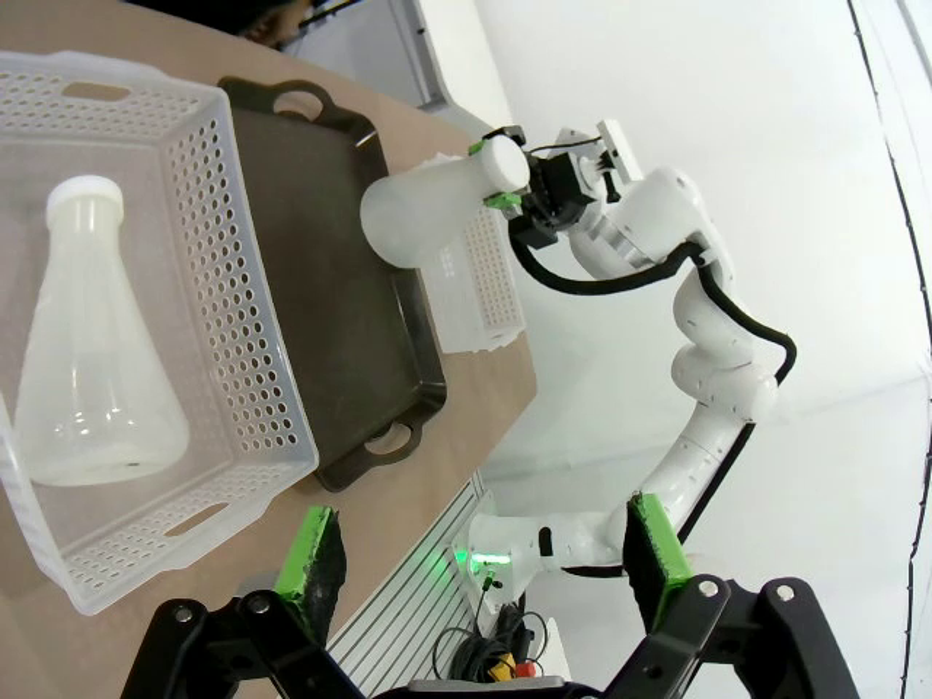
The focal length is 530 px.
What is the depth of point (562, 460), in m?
2.167
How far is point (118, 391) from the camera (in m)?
0.224
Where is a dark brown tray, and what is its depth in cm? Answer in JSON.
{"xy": [351, 312], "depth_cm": 55.6}
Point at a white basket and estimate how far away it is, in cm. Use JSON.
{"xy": [153, 131], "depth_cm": 32.2}
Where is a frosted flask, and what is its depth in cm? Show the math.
Location: (415, 210)
Edges: (422, 166), (467, 225)
Apparent size = √((467 − 422)² + (225 − 166)²) = 74 px
Real size ≈ 8.0 cm
Depth = focal length × real size / apparent size = 530 × 8.0 / 74 = 57.3 cm
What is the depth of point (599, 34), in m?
1.428
